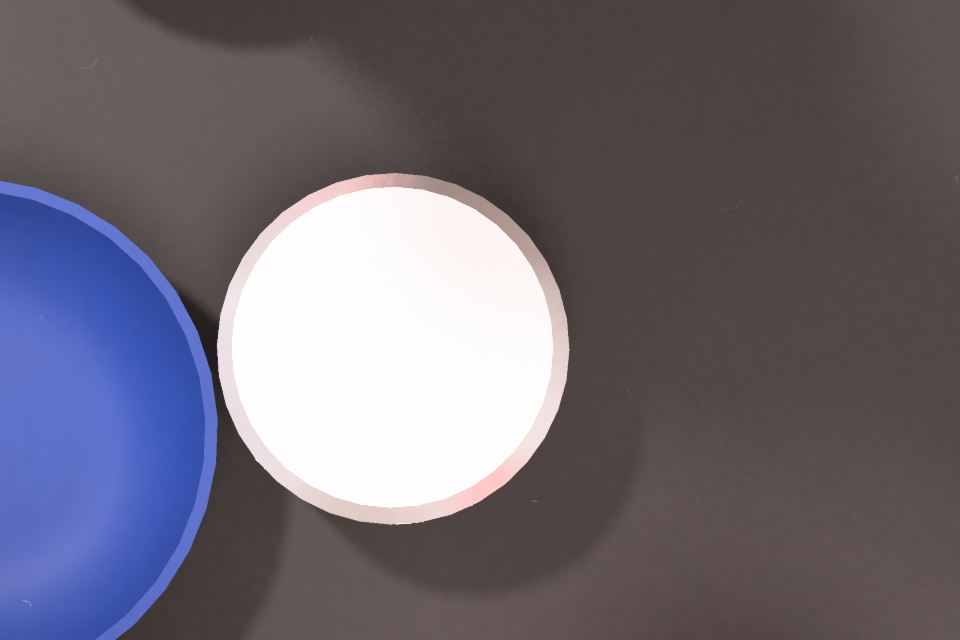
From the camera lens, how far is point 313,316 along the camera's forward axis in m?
0.537

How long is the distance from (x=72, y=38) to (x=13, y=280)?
0.065 metres

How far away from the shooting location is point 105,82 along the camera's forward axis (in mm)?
578

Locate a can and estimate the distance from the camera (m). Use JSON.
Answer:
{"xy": [393, 349], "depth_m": 0.537}

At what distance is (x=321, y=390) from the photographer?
53.6 centimetres

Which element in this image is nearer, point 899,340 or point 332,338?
point 332,338

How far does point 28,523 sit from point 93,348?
0.154 feet

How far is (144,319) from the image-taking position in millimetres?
558

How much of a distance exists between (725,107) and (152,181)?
0.487 ft

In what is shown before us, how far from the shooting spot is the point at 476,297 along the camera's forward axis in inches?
21.17

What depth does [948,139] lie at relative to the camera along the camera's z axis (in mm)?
576

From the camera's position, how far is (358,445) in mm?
535

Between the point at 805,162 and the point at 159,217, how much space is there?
16.6 centimetres

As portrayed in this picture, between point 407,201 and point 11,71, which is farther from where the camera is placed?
point 11,71

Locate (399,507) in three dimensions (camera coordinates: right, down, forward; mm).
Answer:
(-19, 45, 533)

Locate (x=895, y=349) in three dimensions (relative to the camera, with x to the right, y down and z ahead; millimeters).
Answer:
(106, 8, 571)

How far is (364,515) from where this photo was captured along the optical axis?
0.536 m
